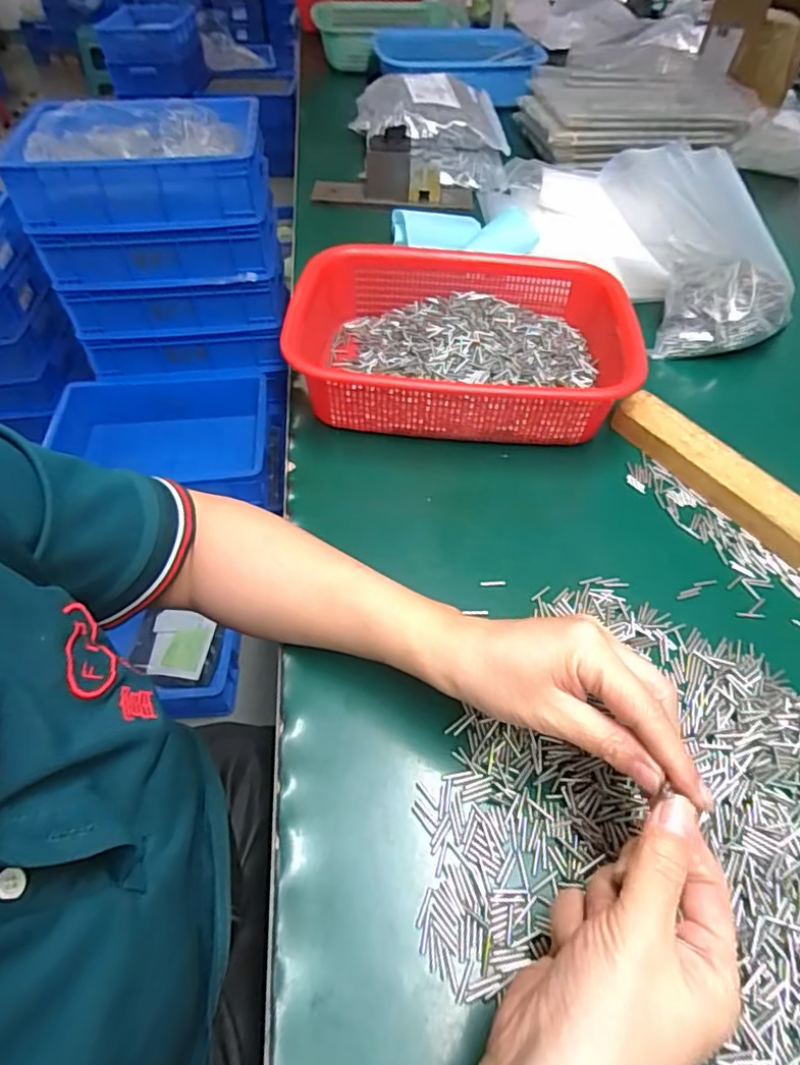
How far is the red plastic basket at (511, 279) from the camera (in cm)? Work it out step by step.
Endpoints: (281, 329), (648, 364)
Real size ≈ 33.7 cm
Apparent size = sqrt((648 - 281)^2 + (364 - 329)^2) = 369 px
Focal length ≈ 590 px
Distance = focal length * real size / apparent size = 590 * 33.7 / 369 = 53.9 cm
